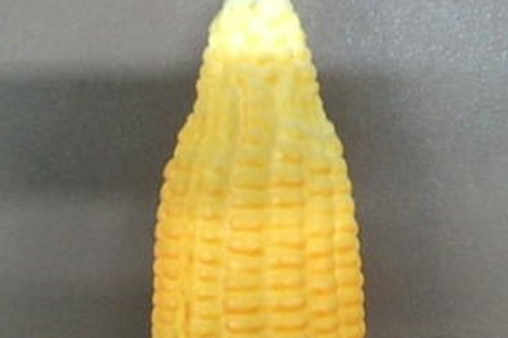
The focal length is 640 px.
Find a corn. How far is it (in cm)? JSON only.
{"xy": [258, 284], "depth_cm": 12.1}
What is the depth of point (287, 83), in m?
0.13
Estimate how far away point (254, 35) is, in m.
0.13
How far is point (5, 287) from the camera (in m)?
0.15
